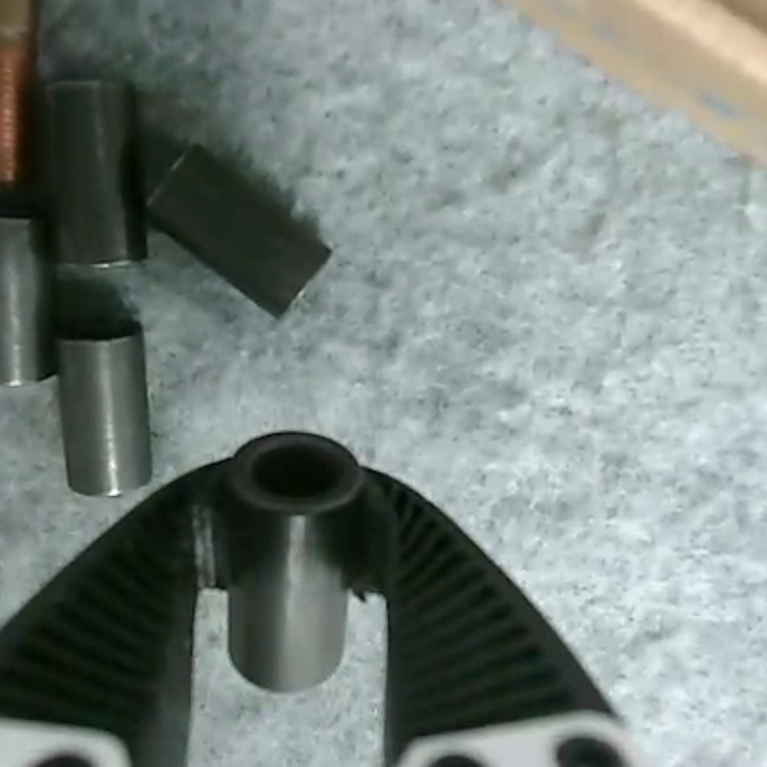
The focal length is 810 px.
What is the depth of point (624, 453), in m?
0.173
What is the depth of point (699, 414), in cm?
17.0
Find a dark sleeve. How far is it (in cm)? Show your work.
Pixel: (288, 597)
Edges: (299, 435), (299, 690)
Span in the image = 690 - 435 = 255 px
Actual span: about 3.9 cm
Distance = focal length * actual span / span in the image = 810 * 3.9 / 255 = 12.4 cm
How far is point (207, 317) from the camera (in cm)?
16.6
